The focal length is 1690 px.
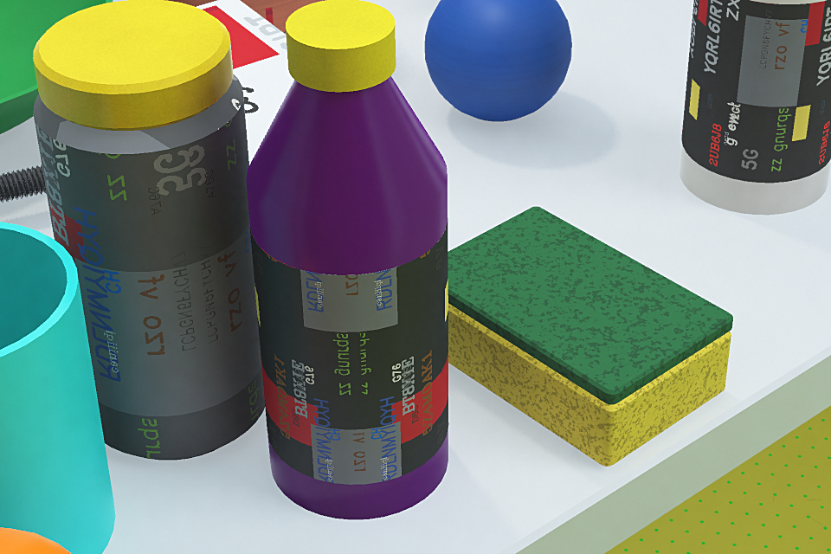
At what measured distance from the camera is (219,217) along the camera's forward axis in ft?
1.66

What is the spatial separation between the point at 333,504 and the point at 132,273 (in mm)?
96

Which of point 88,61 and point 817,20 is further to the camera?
point 817,20

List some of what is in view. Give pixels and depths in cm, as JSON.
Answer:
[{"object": "ball", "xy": [498, 55], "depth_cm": 68.8}, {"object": "jar", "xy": [155, 220], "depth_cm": 49.3}]

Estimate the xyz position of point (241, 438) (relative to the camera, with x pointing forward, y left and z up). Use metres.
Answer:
(0.562, 0.058, -0.054)

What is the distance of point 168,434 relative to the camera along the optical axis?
0.54m

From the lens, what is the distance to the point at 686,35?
0.79 m

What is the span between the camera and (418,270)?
1.590 feet

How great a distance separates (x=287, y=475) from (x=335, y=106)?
0.13m

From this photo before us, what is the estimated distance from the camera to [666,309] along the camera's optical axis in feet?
1.85

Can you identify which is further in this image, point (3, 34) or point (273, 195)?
point (3, 34)

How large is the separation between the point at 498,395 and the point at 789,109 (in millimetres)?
167

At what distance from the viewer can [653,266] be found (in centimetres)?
64.0

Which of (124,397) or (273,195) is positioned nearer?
(273,195)

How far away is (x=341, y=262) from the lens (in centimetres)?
47.3

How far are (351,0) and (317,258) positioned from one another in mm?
73

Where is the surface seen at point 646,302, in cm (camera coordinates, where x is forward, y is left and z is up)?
(56.6, -7.7, -0.9)

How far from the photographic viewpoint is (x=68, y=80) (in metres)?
0.47
